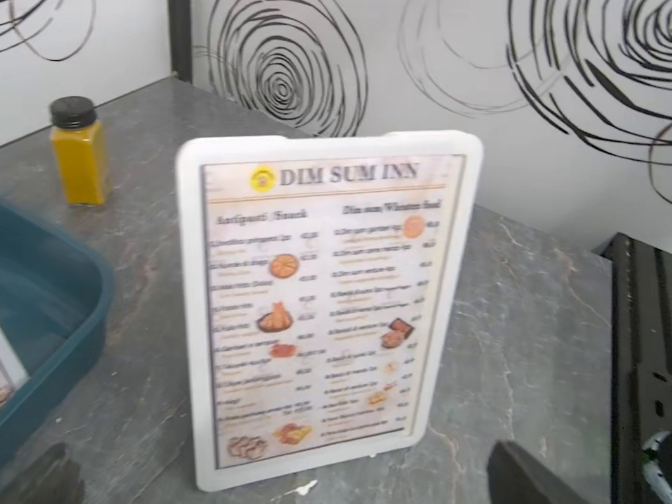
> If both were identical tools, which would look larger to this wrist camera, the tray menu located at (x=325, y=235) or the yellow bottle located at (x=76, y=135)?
The tray menu.
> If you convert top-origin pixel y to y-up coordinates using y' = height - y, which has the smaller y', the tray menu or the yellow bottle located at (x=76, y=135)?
The tray menu.
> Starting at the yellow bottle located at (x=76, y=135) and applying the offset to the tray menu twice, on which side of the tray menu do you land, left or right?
Right.
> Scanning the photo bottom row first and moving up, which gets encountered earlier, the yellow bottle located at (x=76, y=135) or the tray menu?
The tray menu.
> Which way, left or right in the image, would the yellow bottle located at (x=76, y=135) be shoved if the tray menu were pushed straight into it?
Left.
